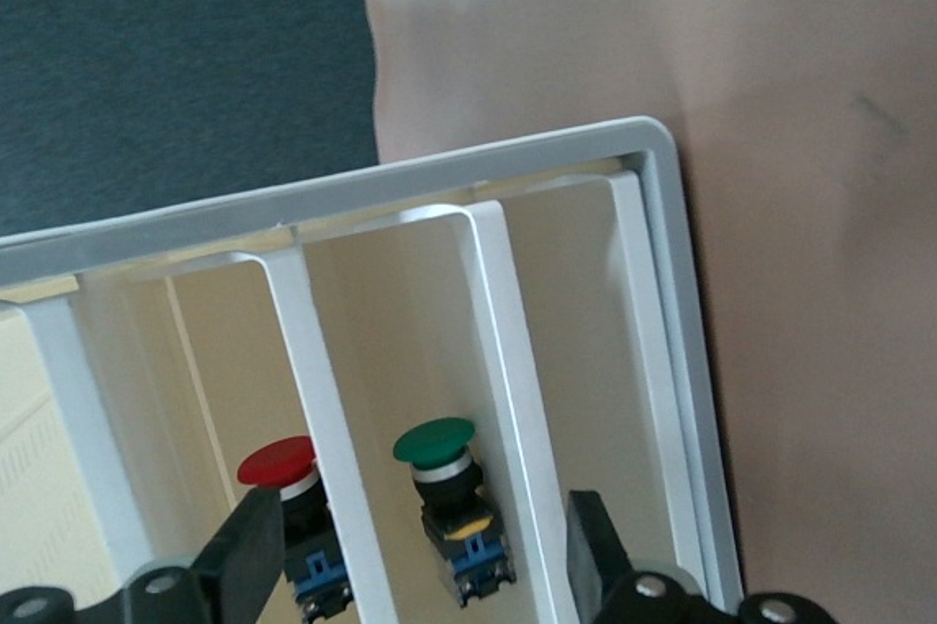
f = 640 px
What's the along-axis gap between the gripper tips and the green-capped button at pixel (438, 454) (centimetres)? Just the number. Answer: 11.6
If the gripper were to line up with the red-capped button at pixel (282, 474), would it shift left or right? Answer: left
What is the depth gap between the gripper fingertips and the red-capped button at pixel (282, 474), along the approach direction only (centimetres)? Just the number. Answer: 11.5
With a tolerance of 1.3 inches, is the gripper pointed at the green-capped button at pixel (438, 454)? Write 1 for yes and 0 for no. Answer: 1
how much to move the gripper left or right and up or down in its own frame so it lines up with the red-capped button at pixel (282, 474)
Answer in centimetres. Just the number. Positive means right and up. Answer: [-7.0, -2.7]
